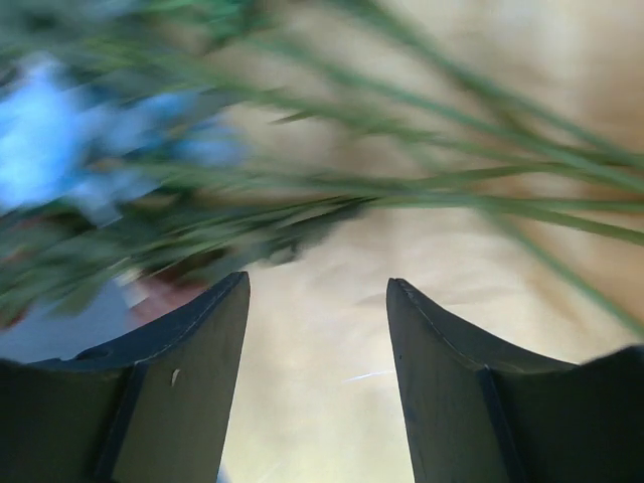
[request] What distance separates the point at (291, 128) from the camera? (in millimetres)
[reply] about 220 mm
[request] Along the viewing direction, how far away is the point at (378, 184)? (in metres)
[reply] about 0.199 m
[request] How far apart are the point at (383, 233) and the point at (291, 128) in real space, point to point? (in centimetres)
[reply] about 7.9 cm
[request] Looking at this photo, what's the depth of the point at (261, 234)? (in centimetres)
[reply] about 19.6 cm
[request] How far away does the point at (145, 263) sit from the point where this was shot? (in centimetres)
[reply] about 19.9 cm
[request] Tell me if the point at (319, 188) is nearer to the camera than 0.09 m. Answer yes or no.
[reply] no
